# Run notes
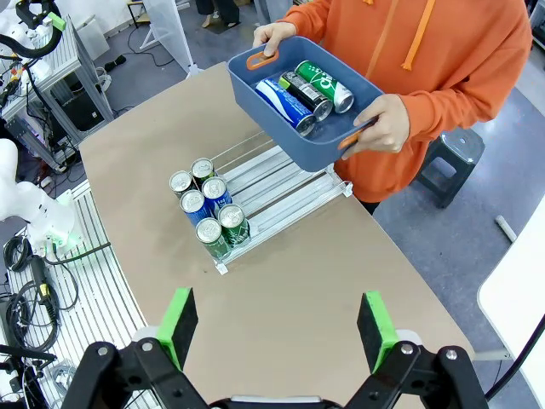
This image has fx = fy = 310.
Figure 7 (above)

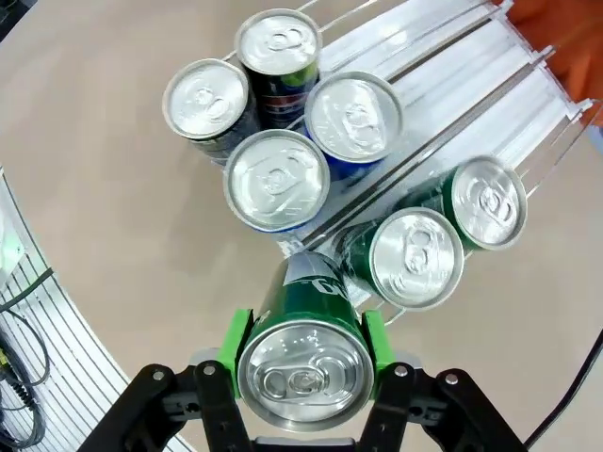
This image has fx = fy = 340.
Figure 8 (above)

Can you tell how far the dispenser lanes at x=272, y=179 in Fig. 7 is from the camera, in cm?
~78.3 cm
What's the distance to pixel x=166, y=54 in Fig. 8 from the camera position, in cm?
~31.4 cm
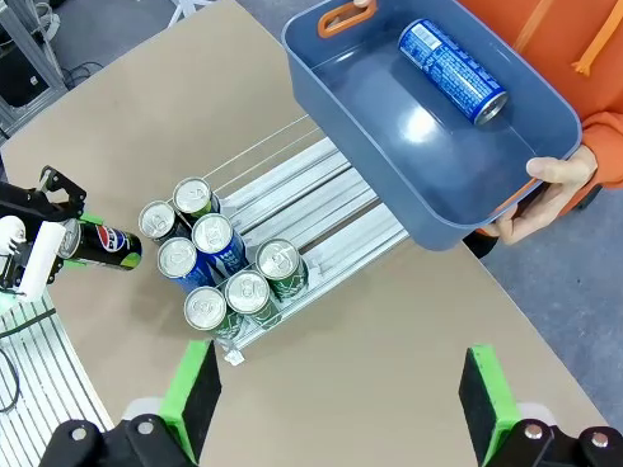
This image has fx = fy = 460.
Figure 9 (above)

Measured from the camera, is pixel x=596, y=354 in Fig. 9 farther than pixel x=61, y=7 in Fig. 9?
Nope
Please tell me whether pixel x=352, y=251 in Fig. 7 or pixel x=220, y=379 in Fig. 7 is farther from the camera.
Pixel x=352, y=251 in Fig. 7
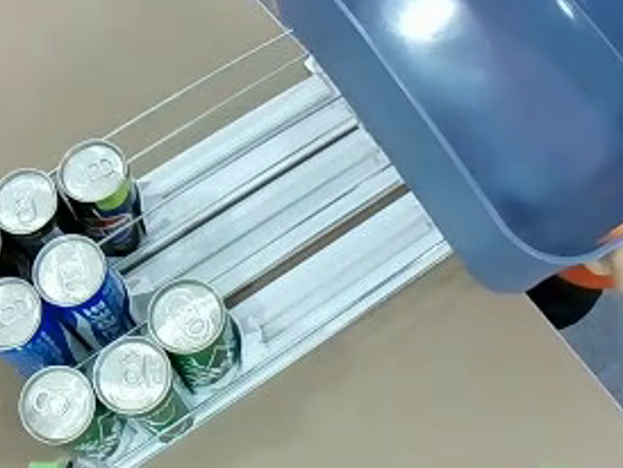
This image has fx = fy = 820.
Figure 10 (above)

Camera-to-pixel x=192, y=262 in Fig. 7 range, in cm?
~70.8 cm
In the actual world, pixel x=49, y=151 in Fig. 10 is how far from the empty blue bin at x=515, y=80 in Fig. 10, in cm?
~43.0 cm
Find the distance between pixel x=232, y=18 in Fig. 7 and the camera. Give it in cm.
~240.0 cm
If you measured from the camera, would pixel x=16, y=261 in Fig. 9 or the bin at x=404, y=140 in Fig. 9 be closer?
Pixel x=16, y=261 in Fig. 9
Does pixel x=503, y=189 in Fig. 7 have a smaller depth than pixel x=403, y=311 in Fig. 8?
Nope
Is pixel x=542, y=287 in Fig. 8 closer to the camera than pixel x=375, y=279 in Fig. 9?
Yep
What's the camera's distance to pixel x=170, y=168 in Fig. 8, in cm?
~31.2 cm
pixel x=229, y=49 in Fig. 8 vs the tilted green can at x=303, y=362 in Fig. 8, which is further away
Pixel x=229, y=49 in Fig. 8
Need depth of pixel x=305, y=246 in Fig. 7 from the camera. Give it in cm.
~71.2 cm
